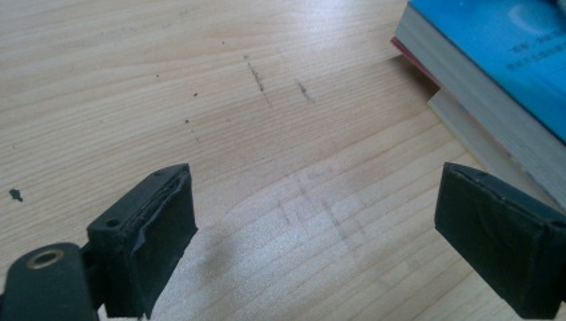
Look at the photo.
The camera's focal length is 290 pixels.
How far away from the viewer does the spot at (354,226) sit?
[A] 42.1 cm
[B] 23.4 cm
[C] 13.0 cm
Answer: [C]
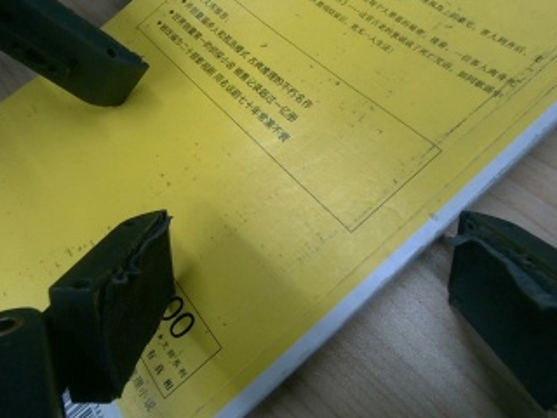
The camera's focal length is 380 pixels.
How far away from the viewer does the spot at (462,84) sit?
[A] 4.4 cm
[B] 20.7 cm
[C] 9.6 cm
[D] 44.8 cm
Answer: [C]
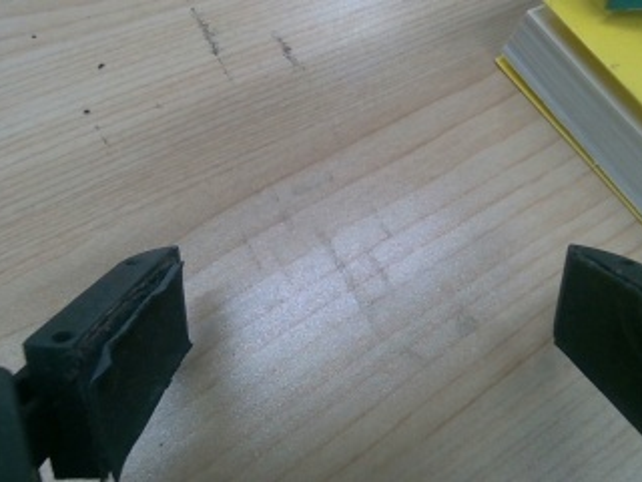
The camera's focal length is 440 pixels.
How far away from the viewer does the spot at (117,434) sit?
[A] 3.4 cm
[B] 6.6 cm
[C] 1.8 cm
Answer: [B]
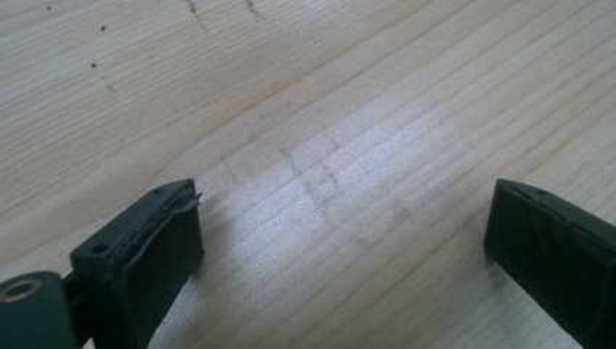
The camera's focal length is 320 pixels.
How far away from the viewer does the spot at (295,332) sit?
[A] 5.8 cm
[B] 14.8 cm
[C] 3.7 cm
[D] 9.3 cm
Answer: [D]
